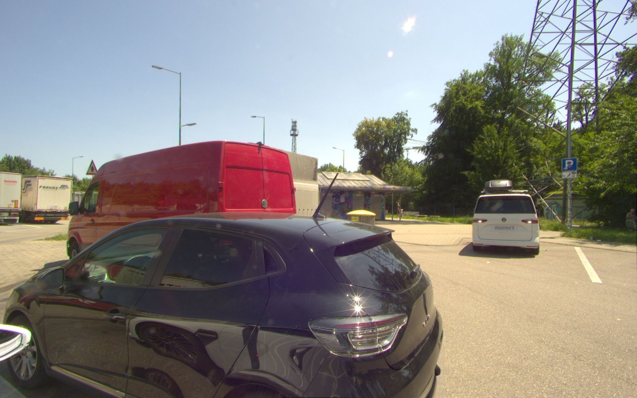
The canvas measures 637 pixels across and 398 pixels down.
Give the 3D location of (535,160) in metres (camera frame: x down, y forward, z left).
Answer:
(-6.67, 50.16, -33.45)

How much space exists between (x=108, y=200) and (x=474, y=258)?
9.61 metres

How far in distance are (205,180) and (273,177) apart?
1202mm

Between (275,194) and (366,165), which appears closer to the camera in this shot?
(275,194)

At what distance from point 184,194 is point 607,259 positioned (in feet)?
36.9

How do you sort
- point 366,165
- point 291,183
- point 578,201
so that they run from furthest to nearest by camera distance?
point 366,165, point 578,201, point 291,183

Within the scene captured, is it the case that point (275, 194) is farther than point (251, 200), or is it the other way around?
point (275, 194)

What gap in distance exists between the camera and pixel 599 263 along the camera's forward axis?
8.62 m

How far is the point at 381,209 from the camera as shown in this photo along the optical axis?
3045 centimetres

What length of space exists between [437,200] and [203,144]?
5390 centimetres

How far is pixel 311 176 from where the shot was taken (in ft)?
30.6

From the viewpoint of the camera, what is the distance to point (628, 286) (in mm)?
6133

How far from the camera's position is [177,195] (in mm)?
5447

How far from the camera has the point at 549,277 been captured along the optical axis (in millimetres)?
6918

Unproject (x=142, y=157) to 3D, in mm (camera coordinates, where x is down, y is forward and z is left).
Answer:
(-889, 6342, 3430)

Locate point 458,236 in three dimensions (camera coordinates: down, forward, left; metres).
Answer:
(1.52, 16.45, -7.02)

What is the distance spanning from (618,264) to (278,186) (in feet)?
30.2

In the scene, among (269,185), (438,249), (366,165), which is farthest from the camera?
(366,165)

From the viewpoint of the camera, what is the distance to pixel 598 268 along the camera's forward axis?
26.0 feet

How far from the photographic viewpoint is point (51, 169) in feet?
262

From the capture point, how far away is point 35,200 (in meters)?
27.3

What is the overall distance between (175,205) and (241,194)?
123 centimetres

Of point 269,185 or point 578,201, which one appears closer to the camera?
point 269,185
